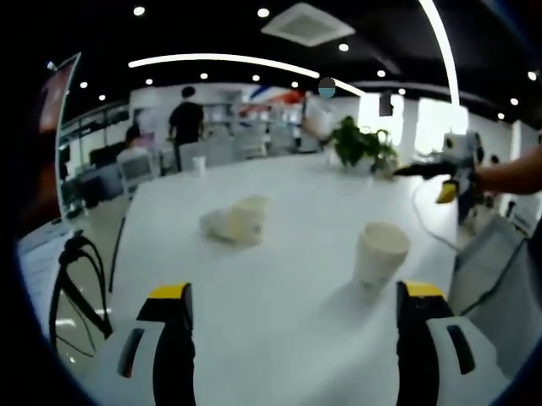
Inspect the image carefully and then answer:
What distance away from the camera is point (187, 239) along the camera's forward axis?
0.354 meters

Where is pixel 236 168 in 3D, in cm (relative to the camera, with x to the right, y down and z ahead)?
(-29.0, -22.0, 96.6)

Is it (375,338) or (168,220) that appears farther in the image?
(168,220)

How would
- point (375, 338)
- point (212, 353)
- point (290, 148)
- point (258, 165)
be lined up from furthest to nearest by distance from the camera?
point (290, 148)
point (258, 165)
point (375, 338)
point (212, 353)

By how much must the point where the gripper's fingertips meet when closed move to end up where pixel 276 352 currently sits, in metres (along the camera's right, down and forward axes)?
(-0.012, 0.119, 0.038)

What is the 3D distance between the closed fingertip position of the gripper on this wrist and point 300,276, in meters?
0.172

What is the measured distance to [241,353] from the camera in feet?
0.509

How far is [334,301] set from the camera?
0.235 metres

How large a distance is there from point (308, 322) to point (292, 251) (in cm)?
15.7

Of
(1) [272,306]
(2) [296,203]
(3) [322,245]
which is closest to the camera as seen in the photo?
(1) [272,306]

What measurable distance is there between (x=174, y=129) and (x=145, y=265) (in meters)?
2.295

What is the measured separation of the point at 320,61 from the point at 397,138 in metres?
3.154

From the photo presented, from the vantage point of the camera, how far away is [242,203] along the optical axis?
34.2 centimetres

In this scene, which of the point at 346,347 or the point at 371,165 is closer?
the point at 346,347

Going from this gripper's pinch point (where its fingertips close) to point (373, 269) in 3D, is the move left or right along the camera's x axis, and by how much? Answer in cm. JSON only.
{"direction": "right", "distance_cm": 10.9}

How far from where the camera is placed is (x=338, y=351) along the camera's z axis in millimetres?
160

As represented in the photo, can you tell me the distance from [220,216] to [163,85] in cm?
510.6

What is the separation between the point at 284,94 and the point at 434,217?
19.850 feet

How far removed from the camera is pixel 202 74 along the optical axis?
11.330 feet

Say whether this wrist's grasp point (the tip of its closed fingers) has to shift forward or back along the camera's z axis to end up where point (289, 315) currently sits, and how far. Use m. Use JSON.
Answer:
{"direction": "forward", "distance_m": 0.089}

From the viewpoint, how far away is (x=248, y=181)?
2.448 feet

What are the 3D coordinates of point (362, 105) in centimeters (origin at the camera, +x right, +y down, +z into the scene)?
(253.5, -351.0, 506.9)

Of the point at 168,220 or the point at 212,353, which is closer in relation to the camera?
the point at 212,353

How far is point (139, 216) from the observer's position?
432 millimetres

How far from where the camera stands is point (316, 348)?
0.546 feet

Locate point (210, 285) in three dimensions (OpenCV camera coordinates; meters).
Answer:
(-0.125, 0.123, 0.250)

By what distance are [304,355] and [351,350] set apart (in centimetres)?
5.8
